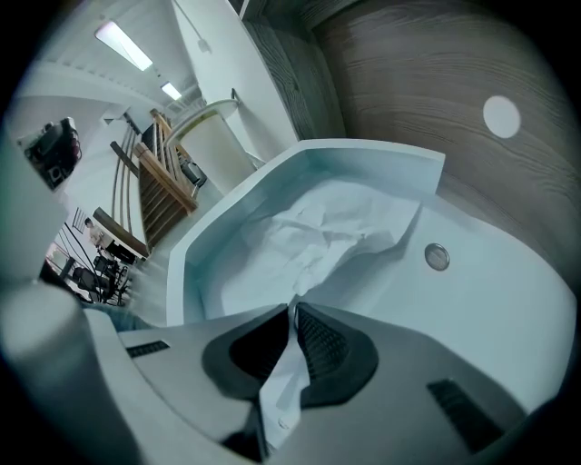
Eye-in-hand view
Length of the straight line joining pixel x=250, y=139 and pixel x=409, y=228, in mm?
1573
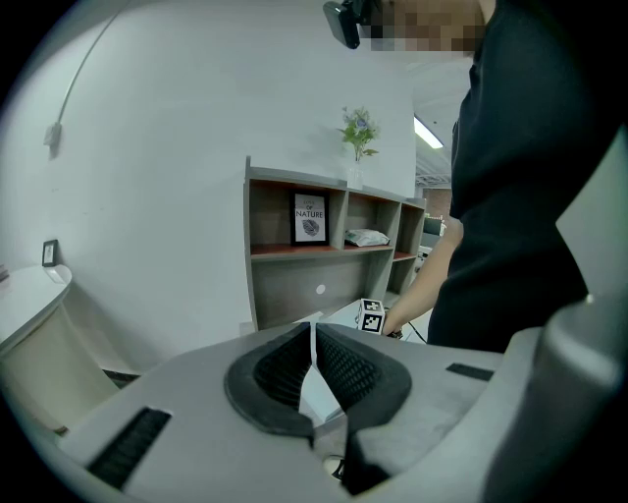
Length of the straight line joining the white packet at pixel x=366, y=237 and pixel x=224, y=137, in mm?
630
